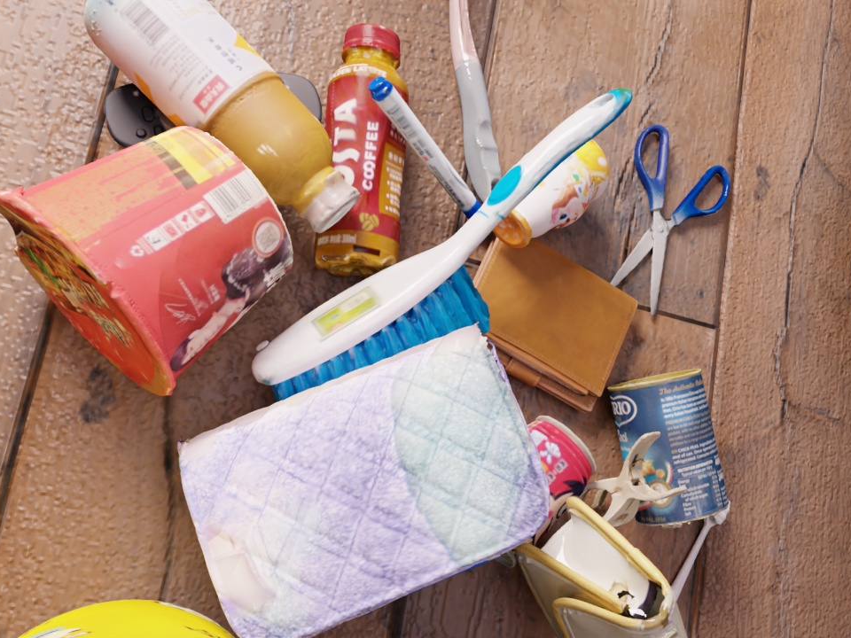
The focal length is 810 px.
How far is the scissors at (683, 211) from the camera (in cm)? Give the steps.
Opposite edges: (730, 177), (649, 307)
Actual size across the view ≈ 13.3 cm
Size in pixels = sqrt((730 - 649)^2 + (307 - 177)^2) = 153 px
Depth = focal length * actual size / size in pixels = 810 * 13.3 / 153 = 70.4 cm
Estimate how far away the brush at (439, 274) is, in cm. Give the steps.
Opposite edges: (255, 379), (631, 99)
Actual size across the view ≈ 31.5 cm
Size in pixels = sqrt((631 - 255)^2 + (379 - 99)^2) = 469 px
Depth = focal length * actual size / size in pixels = 810 * 31.5 / 469 = 54.4 cm
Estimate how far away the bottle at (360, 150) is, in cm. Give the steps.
Opposite edges: (373, 23), (355, 275)
Actual size across the view ≈ 17.8 cm
Size in pixels = sqrt((373 - 355)^2 + (275 - 23)^2) = 253 px
Depth = focal length * actual size / size in pixels = 810 * 17.8 / 253 = 57.0 cm
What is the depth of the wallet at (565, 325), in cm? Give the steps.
Opposite edges: (474, 275), (620, 350)
Actual size across the view ≈ 12.7 cm
Size in pixels = sqrt((620 - 474)^2 + (350 - 275)^2) = 164 px
Depth = focal length * actual size / size in pixels = 810 * 12.7 / 164 = 62.7 cm
